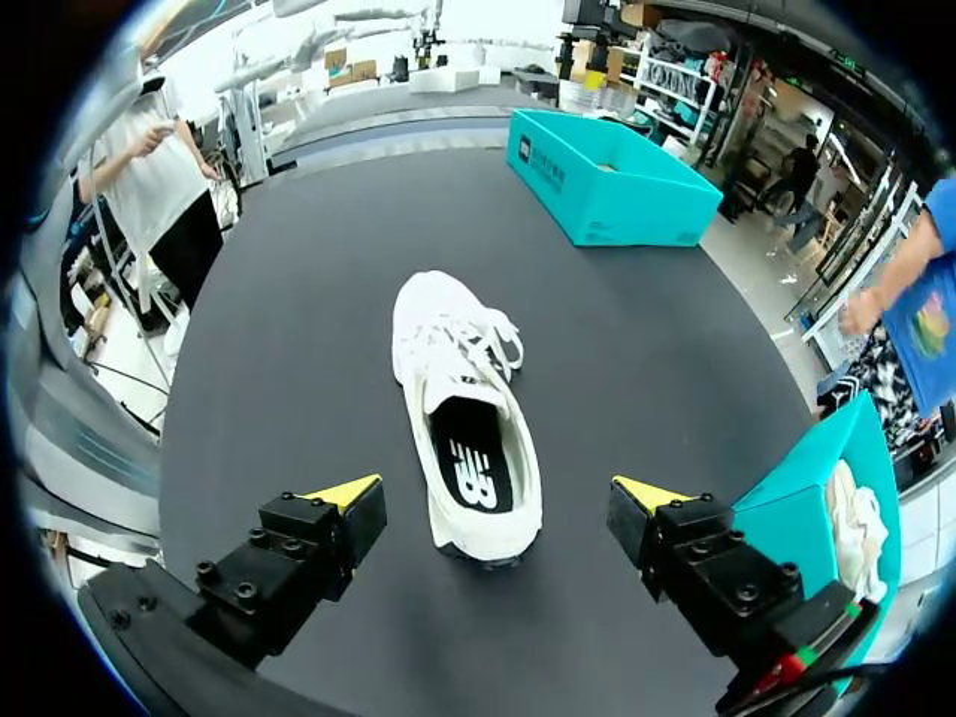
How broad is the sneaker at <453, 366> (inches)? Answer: Just about 2.9 in.
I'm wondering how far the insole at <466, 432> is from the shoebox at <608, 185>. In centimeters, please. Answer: I get 37.0 cm.
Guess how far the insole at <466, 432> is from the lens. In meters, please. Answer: That's 0.249 m.
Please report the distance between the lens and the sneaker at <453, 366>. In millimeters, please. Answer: It's roughly 207 mm from the lens.
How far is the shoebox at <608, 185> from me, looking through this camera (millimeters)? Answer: It's about 363 mm away.
